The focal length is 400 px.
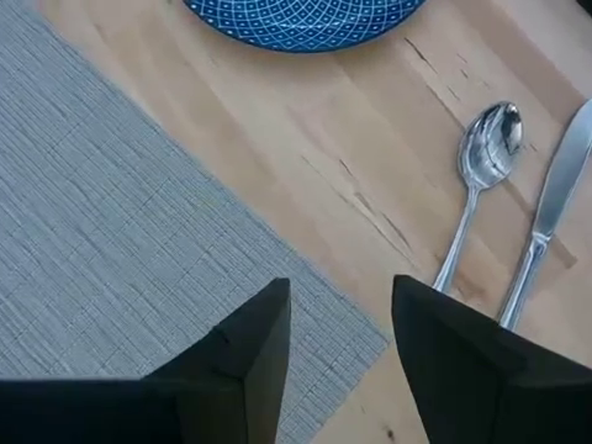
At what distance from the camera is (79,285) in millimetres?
265

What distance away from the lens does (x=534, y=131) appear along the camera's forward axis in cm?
28.5

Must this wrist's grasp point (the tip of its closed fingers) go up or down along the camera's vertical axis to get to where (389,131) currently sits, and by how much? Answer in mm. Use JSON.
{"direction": "up", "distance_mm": 84}

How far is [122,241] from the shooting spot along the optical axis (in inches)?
10.66

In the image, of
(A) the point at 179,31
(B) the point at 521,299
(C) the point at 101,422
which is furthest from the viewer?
(A) the point at 179,31

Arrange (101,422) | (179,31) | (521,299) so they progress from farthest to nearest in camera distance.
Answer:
1. (179,31)
2. (521,299)
3. (101,422)

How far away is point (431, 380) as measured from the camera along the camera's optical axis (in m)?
0.08

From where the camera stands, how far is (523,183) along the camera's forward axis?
0.910 ft

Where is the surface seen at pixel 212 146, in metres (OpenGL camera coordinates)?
(-0.059, 0.054, -0.285)

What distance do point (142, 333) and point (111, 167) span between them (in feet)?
0.38

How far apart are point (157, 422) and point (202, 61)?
30.2 cm

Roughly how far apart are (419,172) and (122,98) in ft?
0.72

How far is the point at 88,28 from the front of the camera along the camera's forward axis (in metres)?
0.30

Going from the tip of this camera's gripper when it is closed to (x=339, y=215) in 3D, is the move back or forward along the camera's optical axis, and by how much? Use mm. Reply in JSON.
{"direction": "forward", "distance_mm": 165}

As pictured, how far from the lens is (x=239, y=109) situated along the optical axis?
0.29 metres

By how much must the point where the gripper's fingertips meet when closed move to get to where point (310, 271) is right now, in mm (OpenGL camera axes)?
(-2, -14, -157)

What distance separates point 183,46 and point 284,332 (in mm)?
275

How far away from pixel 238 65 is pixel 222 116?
0.04 metres

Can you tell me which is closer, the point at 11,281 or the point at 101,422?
the point at 101,422

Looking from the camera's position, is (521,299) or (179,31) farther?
(179,31)

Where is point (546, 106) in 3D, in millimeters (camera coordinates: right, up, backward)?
(184, 84, -289)

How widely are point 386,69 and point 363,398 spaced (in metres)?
0.23

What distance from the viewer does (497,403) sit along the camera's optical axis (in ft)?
0.19

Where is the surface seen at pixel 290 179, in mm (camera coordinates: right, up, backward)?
(-4, 29, -279)

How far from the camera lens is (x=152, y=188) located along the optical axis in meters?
0.28

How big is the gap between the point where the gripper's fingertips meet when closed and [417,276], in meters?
0.17

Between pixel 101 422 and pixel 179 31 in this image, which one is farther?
pixel 179 31
